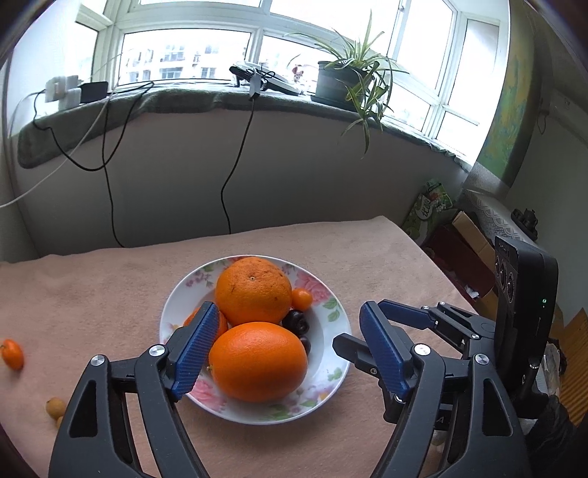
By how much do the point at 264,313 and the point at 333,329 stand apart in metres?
0.07

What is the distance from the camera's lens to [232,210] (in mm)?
448

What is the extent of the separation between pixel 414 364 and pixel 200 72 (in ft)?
4.10

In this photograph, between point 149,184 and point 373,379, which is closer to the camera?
point 373,379

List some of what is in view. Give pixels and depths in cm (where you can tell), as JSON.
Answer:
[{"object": "flowered white plate", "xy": [333, 333]}, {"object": "small orange kumquat", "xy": [302, 299], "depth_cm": 21.6}, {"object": "potted plant", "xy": [346, 86]}]

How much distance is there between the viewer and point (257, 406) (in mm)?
141

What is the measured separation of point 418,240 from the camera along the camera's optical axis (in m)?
0.76

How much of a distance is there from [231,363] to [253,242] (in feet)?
0.68

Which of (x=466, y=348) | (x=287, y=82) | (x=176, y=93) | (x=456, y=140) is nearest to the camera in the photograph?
(x=466, y=348)

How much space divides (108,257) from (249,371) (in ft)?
0.81

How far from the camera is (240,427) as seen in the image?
0.14 m

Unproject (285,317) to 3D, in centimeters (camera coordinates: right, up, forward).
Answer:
(-0.4, -7.1, 21.0)

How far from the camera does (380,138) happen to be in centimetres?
49.5

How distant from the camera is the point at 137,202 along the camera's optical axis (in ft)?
1.12

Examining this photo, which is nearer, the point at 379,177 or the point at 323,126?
the point at 323,126

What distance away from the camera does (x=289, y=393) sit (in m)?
0.15

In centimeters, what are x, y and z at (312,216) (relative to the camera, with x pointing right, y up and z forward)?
(5.7, 7.2, 56.2)

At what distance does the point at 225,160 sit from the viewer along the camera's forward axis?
14.80 inches
